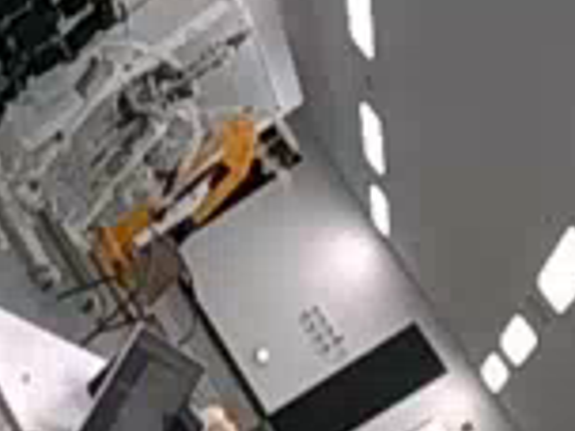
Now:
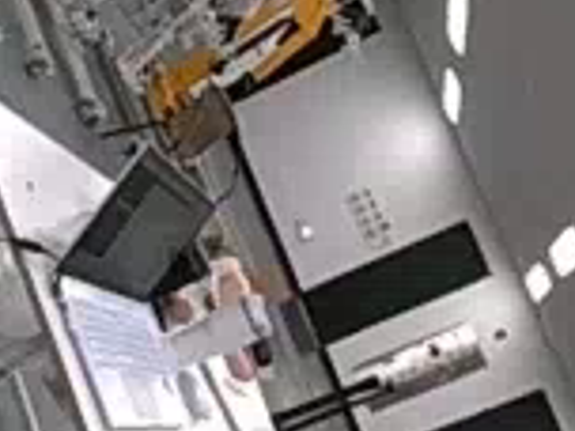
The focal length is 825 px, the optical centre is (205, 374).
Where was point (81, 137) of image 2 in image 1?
[40, 304]
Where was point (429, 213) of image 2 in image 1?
[378, 321]
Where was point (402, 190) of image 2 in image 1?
[349, 304]
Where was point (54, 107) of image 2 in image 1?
[11, 277]
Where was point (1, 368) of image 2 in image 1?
out of view
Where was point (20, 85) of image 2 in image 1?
out of view
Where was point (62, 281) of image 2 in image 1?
out of view
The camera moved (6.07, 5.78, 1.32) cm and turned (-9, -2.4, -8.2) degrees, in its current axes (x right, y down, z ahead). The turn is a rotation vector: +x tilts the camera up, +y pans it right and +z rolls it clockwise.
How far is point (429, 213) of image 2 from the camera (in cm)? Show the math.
Match in image 1: (378, 321)
Lens distortion: small
Without the rotation = (378, 321) rotated by (9, 2.4, 8.2) degrees = (434, 217)
Disparity in x = 434 - 429 = 5 px, too small to triangulate
Estimated depth ≈ 841.0 cm
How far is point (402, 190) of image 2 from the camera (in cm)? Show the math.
Match in image 1: (349, 304)
Lens distortion: small
Without the rotation = (349, 304) rotated by (9, 2.4, 8.2) degrees = (407, 195)
Disparity in x = 407 - 402 = 5 px, too small to triangulate
Estimated depth ≈ 839.3 cm
